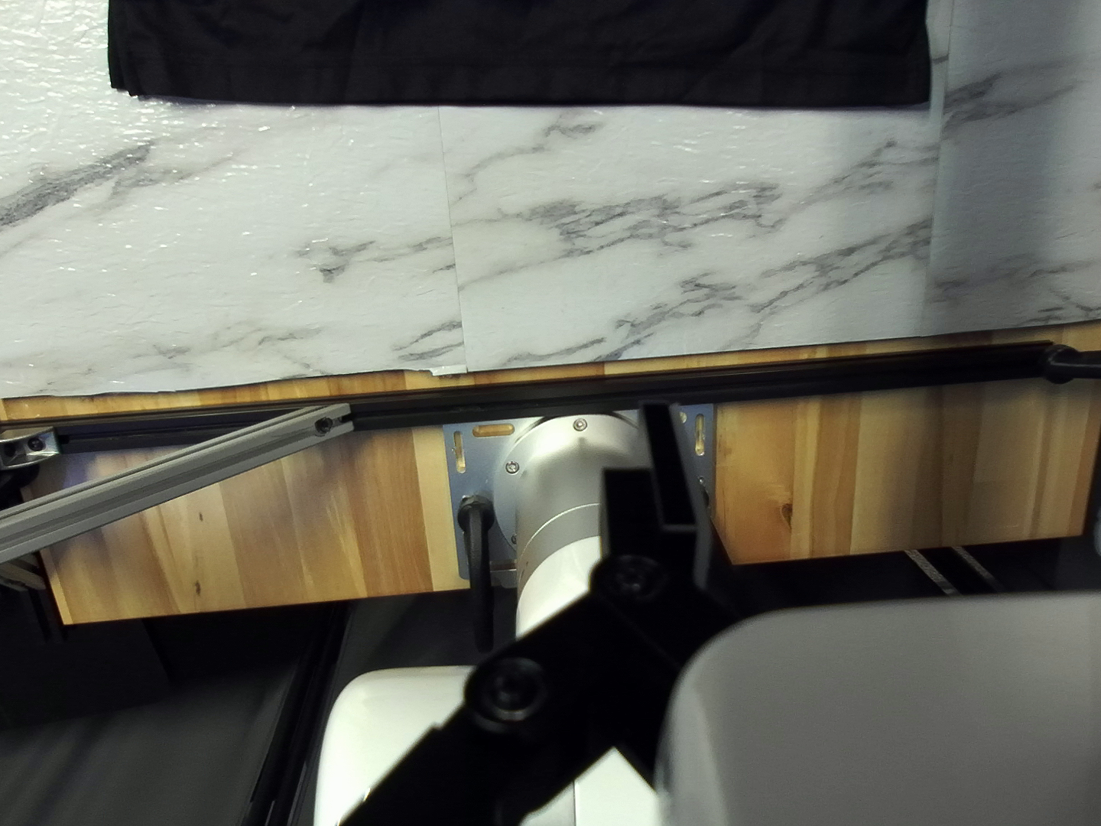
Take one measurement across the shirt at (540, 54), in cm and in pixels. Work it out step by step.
Real span ≈ 47.3 cm
Opposite edges: (108, 54), (928, 54)
Span in pixels = 928 - 108 = 820 px
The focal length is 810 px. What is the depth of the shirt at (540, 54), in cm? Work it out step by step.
Depth = focal length · real span / span in pixels = 810 · 47.3 / 820 = 46.7 cm
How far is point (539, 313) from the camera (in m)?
0.524
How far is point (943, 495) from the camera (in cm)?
59.4
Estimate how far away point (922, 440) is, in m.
0.577
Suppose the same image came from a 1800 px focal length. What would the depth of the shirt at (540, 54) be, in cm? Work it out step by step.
Depth = focal length · real span / span in pixels = 1800 · 47.3 / 820 = 103.8 cm
